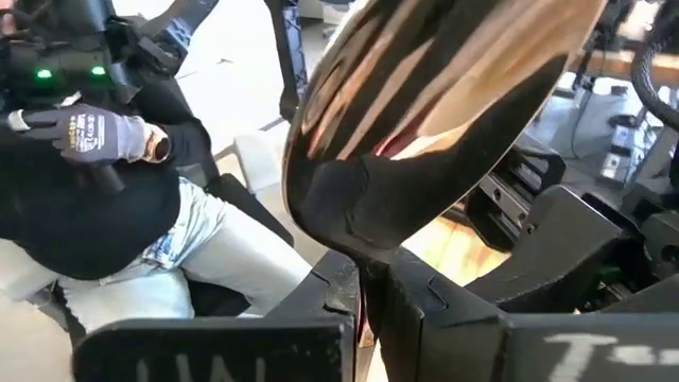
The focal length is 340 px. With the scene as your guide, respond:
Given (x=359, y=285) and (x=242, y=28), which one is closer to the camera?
(x=359, y=285)

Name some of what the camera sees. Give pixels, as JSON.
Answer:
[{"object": "spoon", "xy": [425, 117]}]

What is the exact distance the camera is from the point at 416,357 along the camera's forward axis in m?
0.063

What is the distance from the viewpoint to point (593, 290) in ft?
0.379

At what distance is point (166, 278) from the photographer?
30.64 inches

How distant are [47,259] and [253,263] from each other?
14.95 inches

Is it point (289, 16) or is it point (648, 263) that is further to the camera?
point (289, 16)

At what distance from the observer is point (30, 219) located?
567 mm

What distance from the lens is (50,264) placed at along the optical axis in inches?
25.52

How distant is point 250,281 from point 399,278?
75.5 cm

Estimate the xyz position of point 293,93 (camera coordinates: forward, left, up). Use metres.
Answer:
(0.705, 0.092, 0.200)

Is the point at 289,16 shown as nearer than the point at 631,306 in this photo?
No

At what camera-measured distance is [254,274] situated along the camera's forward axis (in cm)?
76.9

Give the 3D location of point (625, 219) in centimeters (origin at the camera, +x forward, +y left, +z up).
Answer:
(11.5, -9.7, -0.9)

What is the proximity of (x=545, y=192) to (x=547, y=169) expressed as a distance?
0.113ft

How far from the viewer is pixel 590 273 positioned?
111 mm

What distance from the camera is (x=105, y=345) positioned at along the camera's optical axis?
33 mm

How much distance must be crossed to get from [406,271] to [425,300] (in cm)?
1.3
